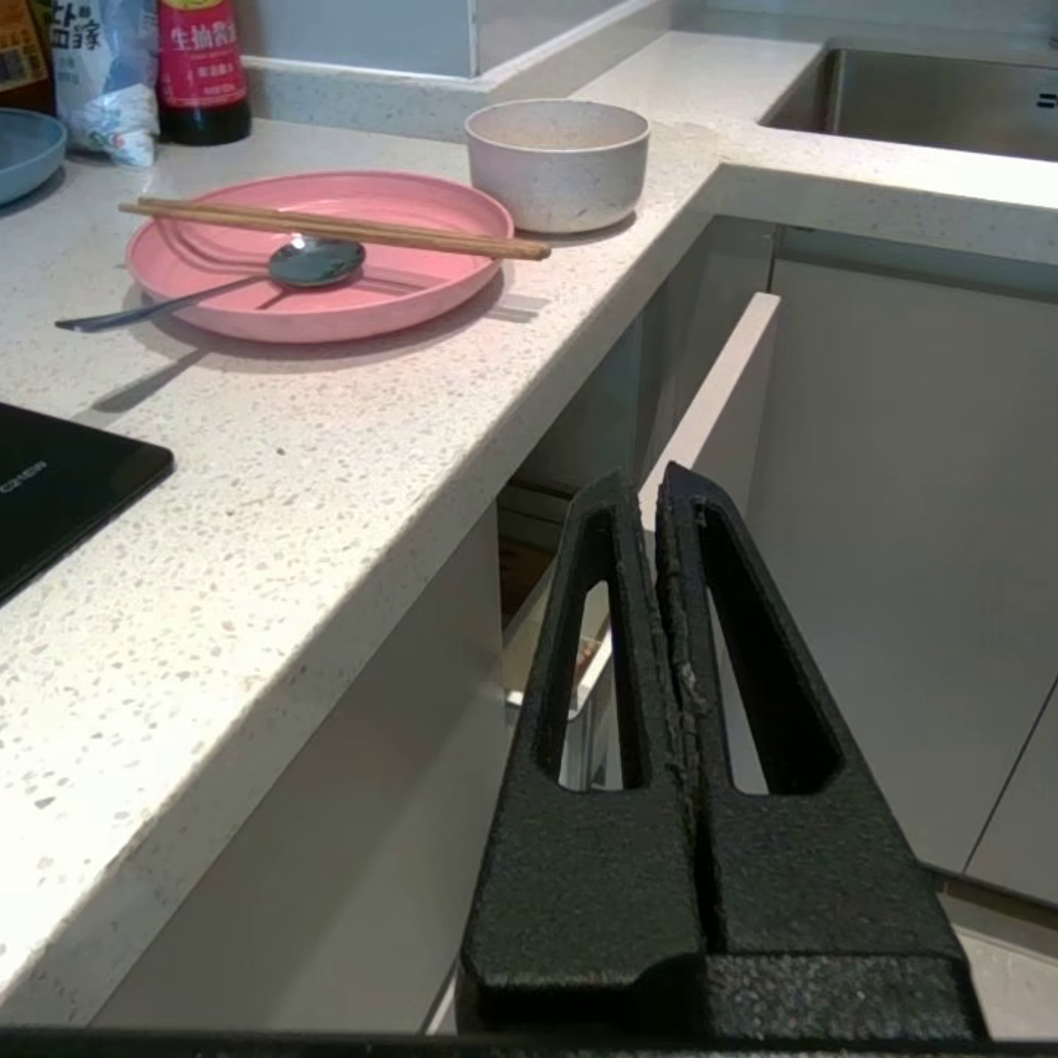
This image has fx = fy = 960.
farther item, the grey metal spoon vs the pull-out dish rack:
The pull-out dish rack.
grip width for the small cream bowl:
0.106 meters.
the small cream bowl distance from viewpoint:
0.551 meters.
